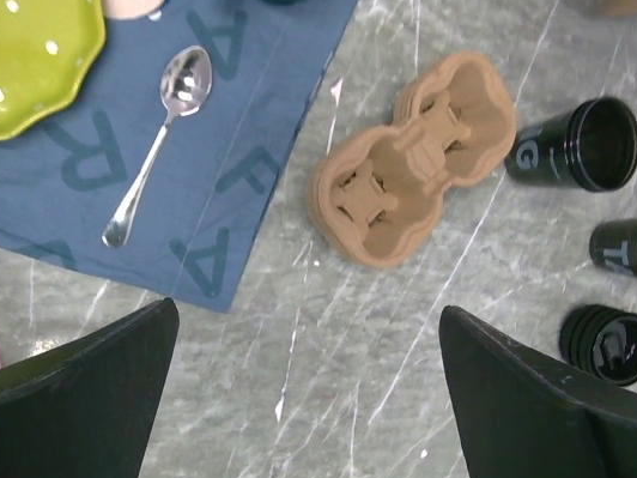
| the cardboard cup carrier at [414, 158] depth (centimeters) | 39.9 |
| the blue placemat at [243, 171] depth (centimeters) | 40.8 |
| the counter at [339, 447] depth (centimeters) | 45.6 |
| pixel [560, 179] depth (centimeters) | 45.5 |
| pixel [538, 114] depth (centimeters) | 54.0 |
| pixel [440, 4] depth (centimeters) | 48.4 |
